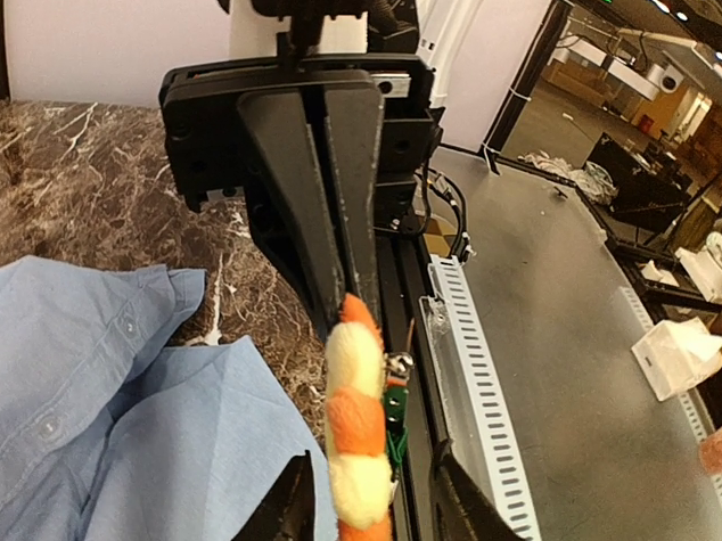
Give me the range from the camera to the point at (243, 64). 4.7in.
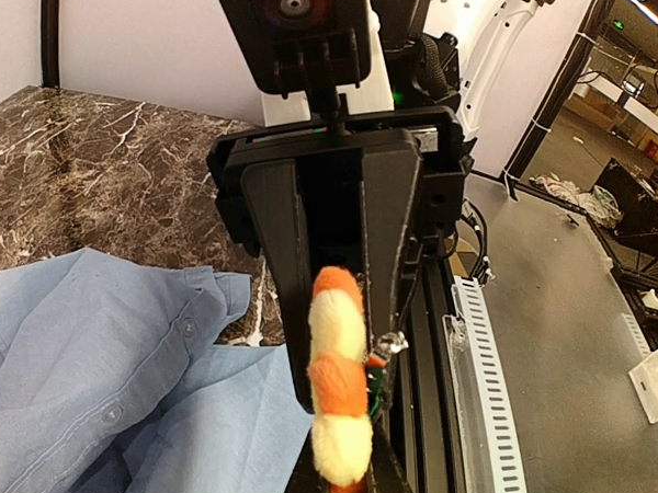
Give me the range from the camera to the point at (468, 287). 18.2in.
